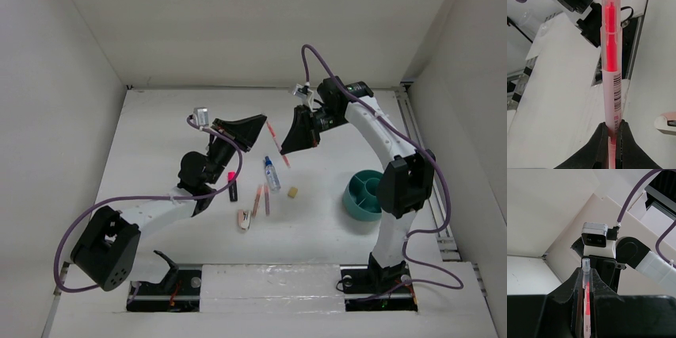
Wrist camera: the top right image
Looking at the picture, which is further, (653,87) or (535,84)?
(535,84)

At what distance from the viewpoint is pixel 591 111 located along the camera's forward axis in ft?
1.93

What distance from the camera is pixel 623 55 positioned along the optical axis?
1.960ft

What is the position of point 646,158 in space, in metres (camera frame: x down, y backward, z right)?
(0.028, -0.085, 0.021)

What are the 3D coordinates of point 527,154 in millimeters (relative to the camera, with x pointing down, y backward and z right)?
(206, -701, -186)

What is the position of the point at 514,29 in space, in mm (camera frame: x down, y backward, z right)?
(-304, -1387, -425)

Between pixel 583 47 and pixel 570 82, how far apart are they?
13.2 cm

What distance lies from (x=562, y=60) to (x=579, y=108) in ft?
0.83

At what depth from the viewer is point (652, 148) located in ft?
1.37

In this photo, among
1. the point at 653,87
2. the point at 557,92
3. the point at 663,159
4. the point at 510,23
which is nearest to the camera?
the point at 663,159

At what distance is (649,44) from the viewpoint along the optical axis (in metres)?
0.56

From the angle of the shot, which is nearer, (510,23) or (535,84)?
(535,84)

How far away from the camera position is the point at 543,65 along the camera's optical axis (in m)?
0.91

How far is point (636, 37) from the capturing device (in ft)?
1.98

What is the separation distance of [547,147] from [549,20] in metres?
0.66

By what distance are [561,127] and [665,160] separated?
0.34 m

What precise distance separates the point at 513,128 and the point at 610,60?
794mm

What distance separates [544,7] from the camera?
1.11 m

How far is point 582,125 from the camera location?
23.19 inches

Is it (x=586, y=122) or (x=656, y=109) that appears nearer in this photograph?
(x=656, y=109)

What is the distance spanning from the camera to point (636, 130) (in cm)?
46.4

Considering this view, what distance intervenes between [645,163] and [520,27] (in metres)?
1.34

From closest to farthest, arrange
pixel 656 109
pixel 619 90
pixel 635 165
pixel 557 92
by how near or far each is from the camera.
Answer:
pixel 635 165, pixel 619 90, pixel 656 109, pixel 557 92
